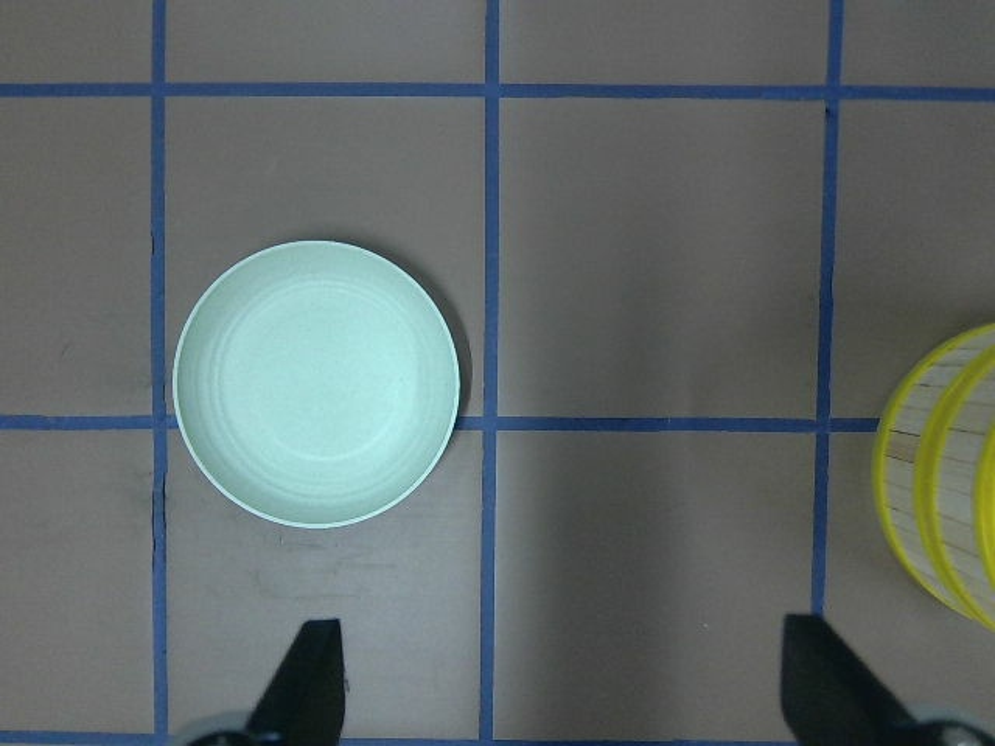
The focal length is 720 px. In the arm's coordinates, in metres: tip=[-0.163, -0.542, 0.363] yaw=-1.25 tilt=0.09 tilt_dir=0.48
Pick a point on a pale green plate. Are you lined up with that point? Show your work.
Pale green plate: pixel (317, 384)
Spot straight below the gripper: (526, 445)
Error right in the picture ~ -0.151 m
Error up in the picture ~ 0.046 m
Picture right, in the arm's axes = (cos(yaw), sin(yaw)) = (cos(-1.25), sin(-1.25)) = (0.315, -0.949)
Picture up, in the arm's axes = (-sin(yaw), cos(yaw)) = (0.949, 0.315)
Move = error right * picture right + error up * picture up = -0.151 * (0.315, -0.949) + 0.046 * (0.949, 0.315) = (-0.004, 0.158) m
Target = tip + move = (-0.163, -0.542) + (-0.004, 0.158) = (-0.167, -0.384) m
Length of the move = sqrt((-0.004)**2 + 0.158**2) = 0.158 m
Lined up (within 0.02 m)? 0.158 >= 0.02, so no
